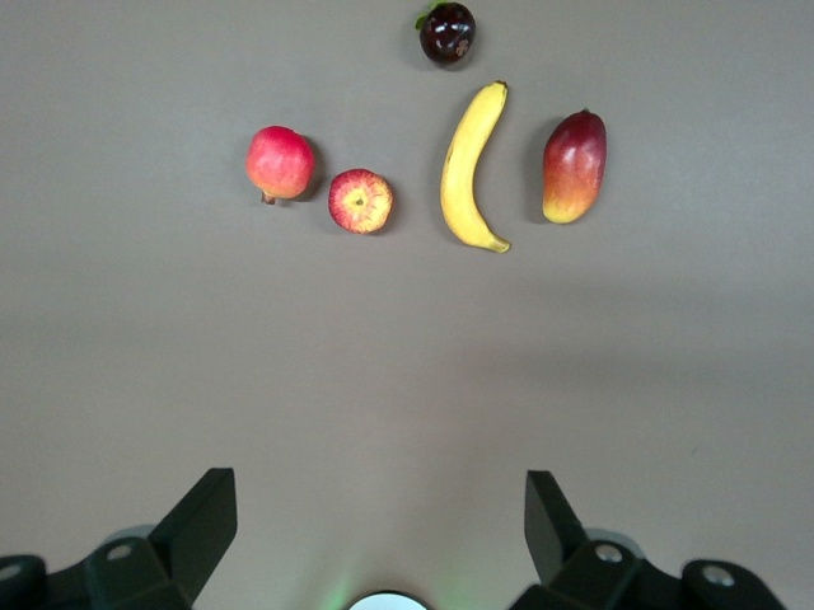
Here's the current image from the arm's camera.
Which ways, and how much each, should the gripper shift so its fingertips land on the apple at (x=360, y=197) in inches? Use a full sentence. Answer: The hand-frame displacement from the fingertips to the apple at (x=360, y=197) is 1.8 inches left, 6.0 inches up and 15.7 inches forward.
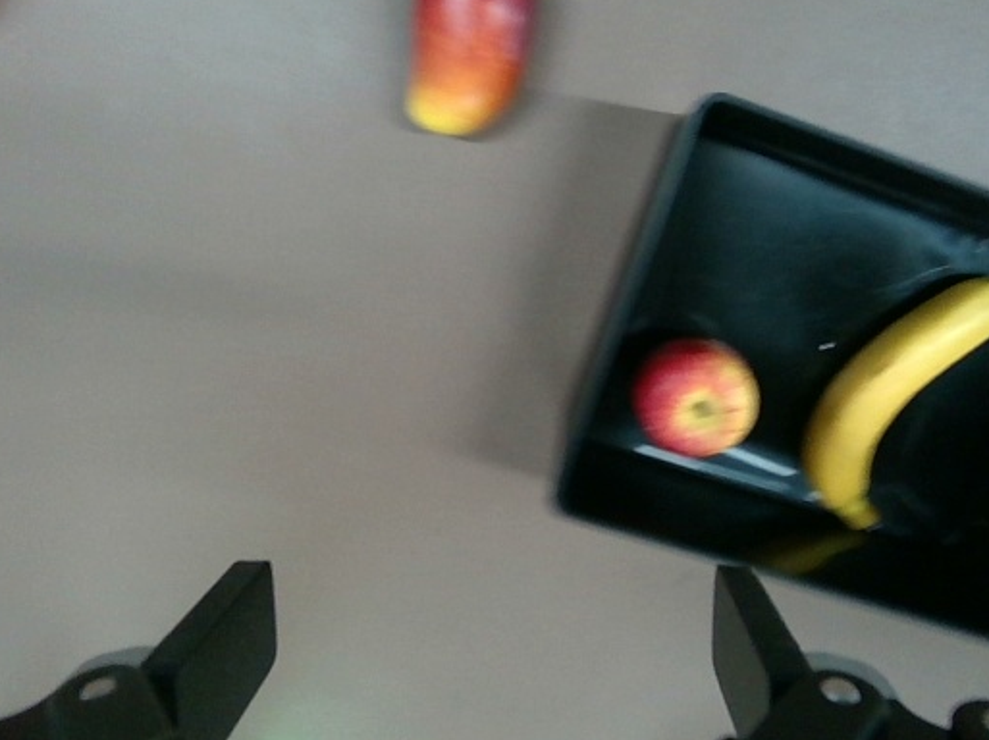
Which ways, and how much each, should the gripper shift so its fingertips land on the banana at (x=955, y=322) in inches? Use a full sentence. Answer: The hand-frame displacement from the fingertips to the banana is 10.5 inches right, 1.4 inches up and 11.9 inches forward.
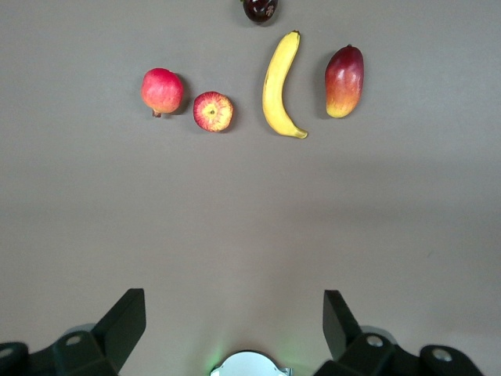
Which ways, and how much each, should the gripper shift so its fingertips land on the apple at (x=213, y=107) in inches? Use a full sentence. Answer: The hand-frame displacement from the fingertips to the apple at (x=213, y=107) is 2.4 inches left, 7.0 inches up and 15.6 inches forward.
